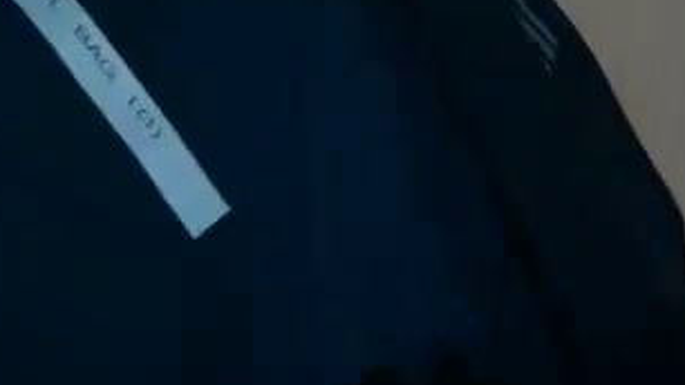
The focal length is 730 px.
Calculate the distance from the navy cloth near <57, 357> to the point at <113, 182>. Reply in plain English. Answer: A string stretched from the navy cloth near <57, 357> to the point at <113, 182> would measure 39 mm.
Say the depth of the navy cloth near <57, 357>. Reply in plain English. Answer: Along the camera's viewing axis, the navy cloth near <57, 357> is 147 mm out.
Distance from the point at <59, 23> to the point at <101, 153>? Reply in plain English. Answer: Going straight from the point at <101, 153> to the point at <59, 23> covers 31 mm.
